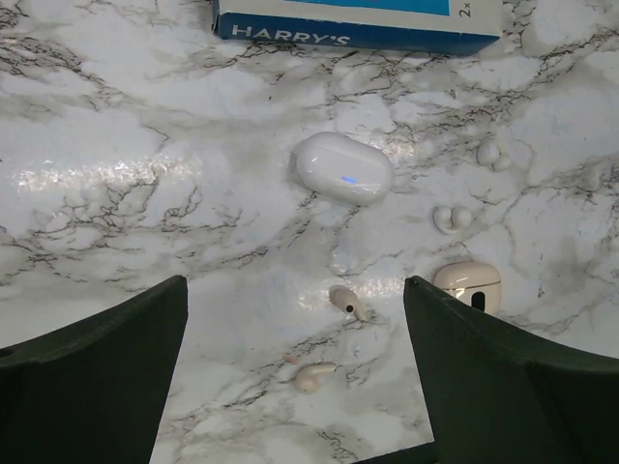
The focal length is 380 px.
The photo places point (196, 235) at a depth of 24.6 cm.
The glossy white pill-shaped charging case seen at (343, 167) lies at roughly 24.3 cm from the camera.
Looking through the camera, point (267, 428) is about 26.9 cm away.
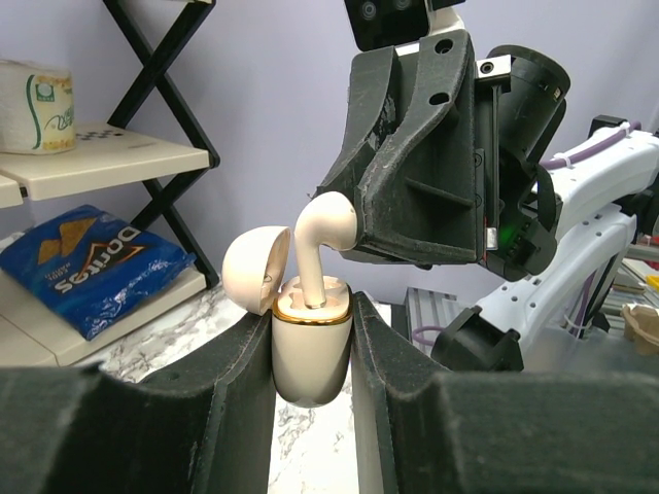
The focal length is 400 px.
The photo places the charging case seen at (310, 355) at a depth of 8.8 cm.
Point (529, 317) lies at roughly 40.9 cm from the camera.
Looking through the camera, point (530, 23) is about 55.2 cm away.
